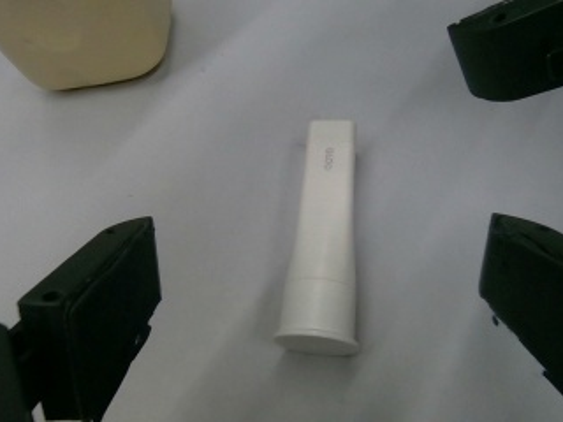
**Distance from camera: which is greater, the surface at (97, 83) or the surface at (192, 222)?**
surface at (97, 83)

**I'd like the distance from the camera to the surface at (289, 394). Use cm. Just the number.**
12.7

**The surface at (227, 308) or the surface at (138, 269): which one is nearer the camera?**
surface at (138, 269)

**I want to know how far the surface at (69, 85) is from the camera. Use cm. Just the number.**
20.8

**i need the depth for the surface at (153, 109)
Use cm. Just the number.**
20.4

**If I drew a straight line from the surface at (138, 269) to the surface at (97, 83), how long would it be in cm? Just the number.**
16.6

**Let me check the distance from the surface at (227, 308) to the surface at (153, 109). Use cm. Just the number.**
11.9

